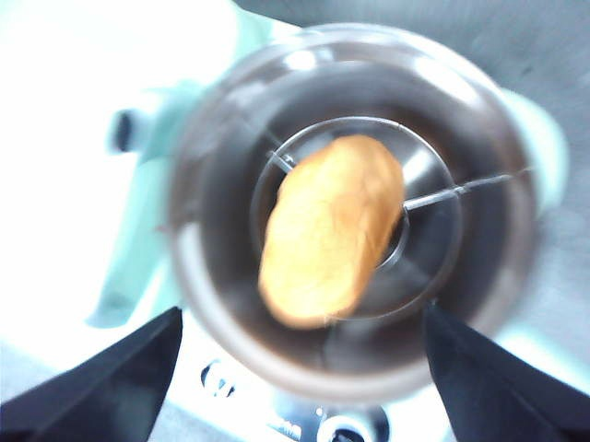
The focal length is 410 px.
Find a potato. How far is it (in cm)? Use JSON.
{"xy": [335, 216], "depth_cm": 16.8}
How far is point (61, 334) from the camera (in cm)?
25.9
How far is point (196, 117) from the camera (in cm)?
17.6
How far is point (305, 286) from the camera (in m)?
0.170
